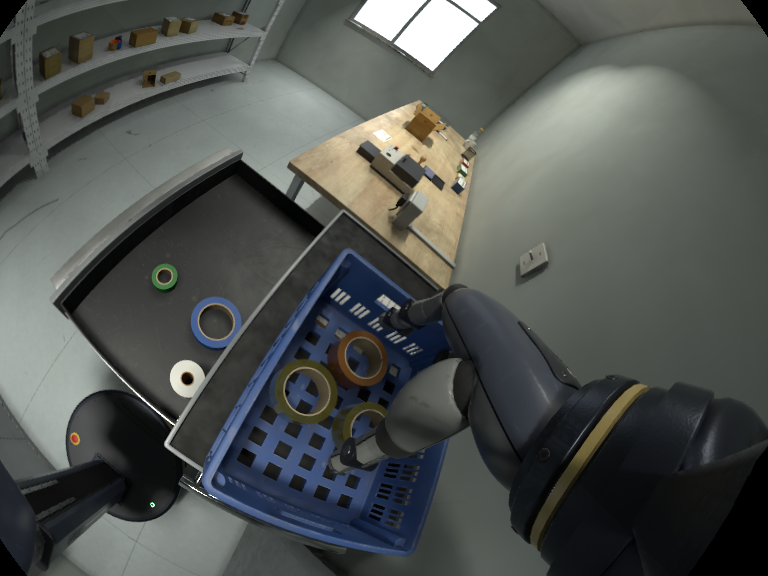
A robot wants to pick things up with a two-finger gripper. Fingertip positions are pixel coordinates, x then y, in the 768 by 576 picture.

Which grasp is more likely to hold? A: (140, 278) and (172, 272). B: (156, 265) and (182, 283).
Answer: B

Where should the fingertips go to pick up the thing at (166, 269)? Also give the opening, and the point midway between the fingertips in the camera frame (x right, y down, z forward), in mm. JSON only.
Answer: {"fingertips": [[149, 283], [181, 275]], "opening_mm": 80, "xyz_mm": [-478, -18, 473]}

